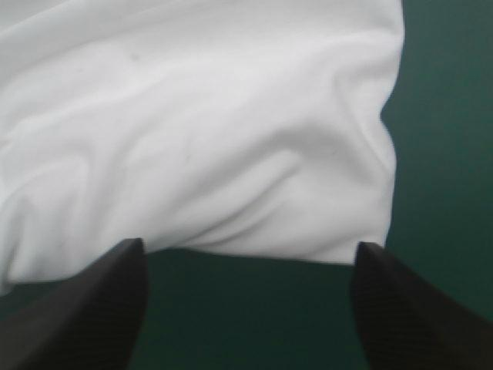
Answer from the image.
Question: how far to strafe and how far to raise or lower to aim at the white cloth near (180, 125)
Report lengths in millimeters. Just the number. Count left and up as positive.
Answer: (35, 25)

Question: Is the white cloth near (180, 125) still farther away than 100 millimetres along the line the tool tip is pointing?
Answer: no

